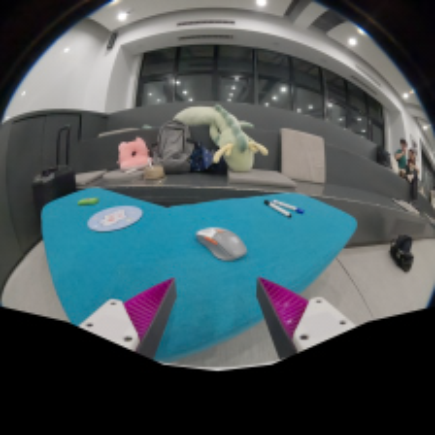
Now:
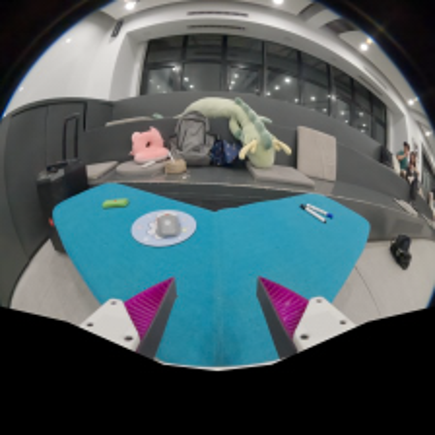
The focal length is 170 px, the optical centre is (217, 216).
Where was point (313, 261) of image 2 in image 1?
[251, 253]
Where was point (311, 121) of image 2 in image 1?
[300, 125]
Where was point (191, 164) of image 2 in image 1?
[171, 171]
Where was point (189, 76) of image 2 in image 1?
[183, 88]
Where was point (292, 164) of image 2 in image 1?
[276, 168]
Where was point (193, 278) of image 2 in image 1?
[111, 255]
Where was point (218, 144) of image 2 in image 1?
[197, 151]
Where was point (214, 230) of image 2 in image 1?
[155, 220]
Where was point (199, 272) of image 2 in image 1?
[118, 251]
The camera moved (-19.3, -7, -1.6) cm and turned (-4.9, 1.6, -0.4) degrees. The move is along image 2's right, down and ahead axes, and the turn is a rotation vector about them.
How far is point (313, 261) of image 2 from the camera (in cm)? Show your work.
Same point in image 1: (251, 253)
Lens distortion: too large to triangulate
Estimated depth ≈ 39.2 cm
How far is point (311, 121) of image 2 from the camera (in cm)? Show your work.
Same point in image 1: (300, 125)
Lens distortion: too large to triangulate
Estimated depth ≈ 168.7 cm
